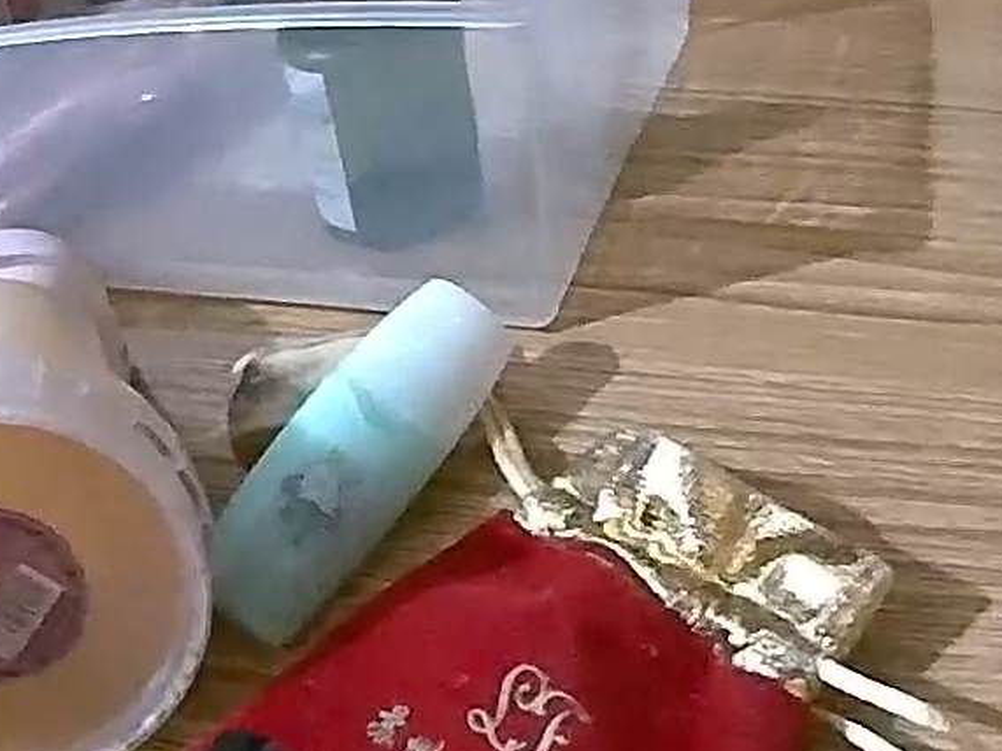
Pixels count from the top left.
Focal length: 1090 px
(1) Taking x to grow rightward, would the offset dx = x_centre - x_object for the gold pouch be negative or positive?
Solution: negative
(2) Scanning the photo from its right edge to its left, does the centre come after or before the gold pouch?
Solution: after
(3) Were the photo printed and hung upside down on a wall, which of the dark spray bottle located at <376, 74> or the teal tube would be seen nearer the floor?
Solution: the dark spray bottle
